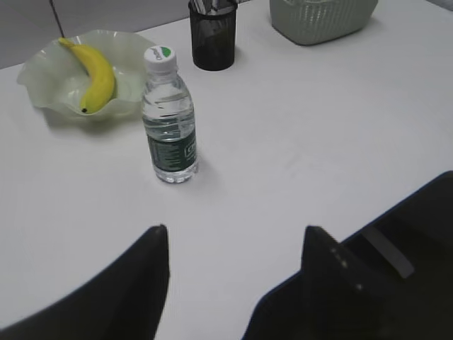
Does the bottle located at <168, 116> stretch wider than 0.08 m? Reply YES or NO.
NO
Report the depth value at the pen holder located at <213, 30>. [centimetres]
approximately 57.1 cm
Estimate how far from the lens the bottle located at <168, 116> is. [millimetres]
approximately 369 mm
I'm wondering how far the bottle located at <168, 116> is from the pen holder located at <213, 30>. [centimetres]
approximately 26.3 cm
